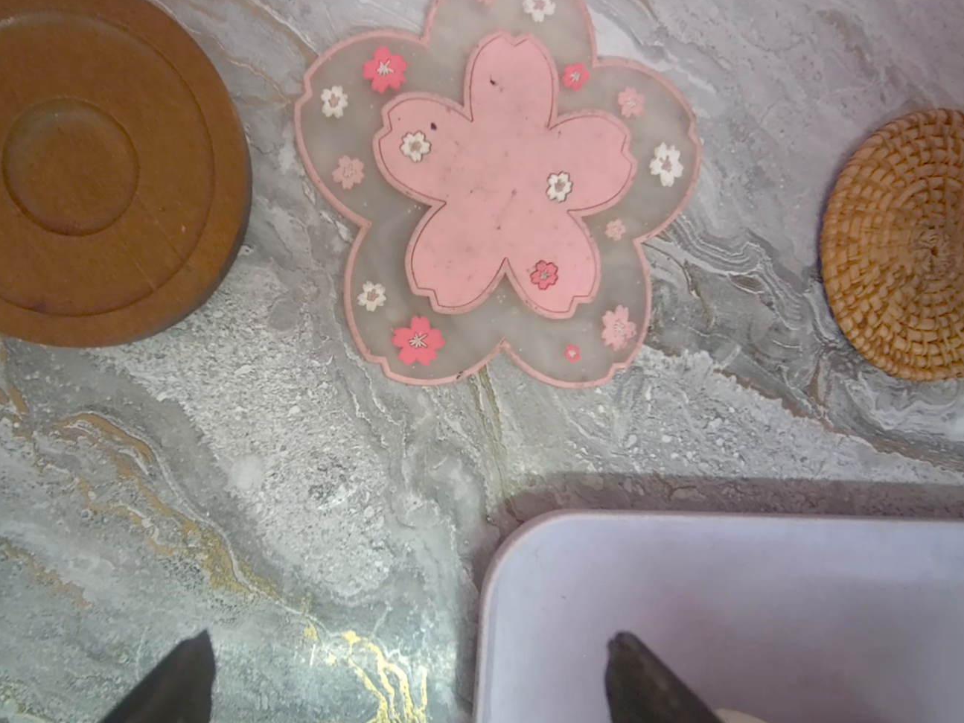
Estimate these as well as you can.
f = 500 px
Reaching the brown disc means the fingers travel 113 mm left, 74 mm up and 111 mm forward.
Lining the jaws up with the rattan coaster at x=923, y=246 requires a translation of 220 mm right and 38 mm up.
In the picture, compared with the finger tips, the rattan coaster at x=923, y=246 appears higher.
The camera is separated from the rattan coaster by 214 mm.
